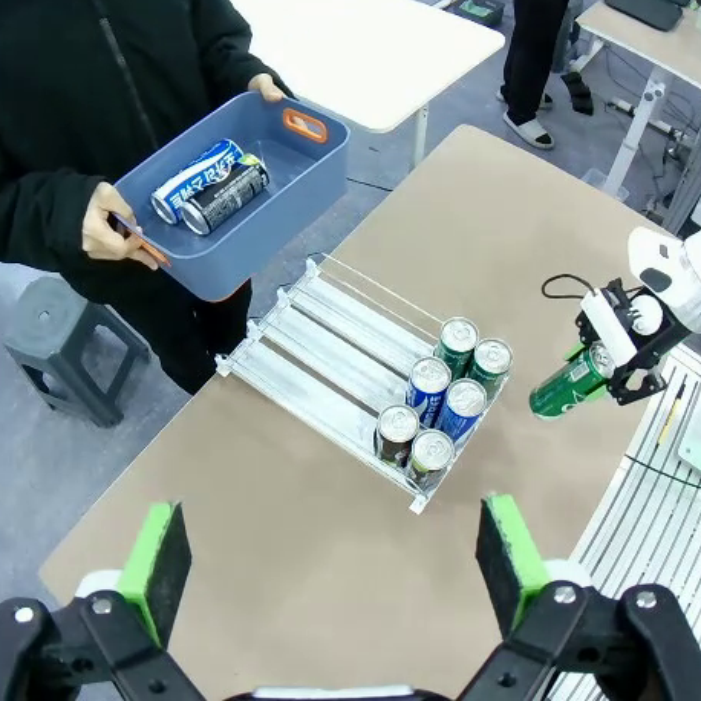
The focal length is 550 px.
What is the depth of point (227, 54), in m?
0.79
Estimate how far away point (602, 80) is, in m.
2.67
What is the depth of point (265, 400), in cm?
82.8
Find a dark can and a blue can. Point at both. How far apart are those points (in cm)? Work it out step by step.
Dark can: pixel (221, 199), depth ≈ 69.1 cm
Blue can: pixel (211, 169), depth ≈ 69.9 cm
Difference across the image ≈ 4.8 cm
Depth difference = 69.9 - 69.1 = 0.8 cm
Distance = √(difference across the image² + depth difference²) = √(4.8² + 0.8²) = 4.9 cm
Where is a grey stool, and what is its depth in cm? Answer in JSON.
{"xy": [54, 322], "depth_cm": 147.0}
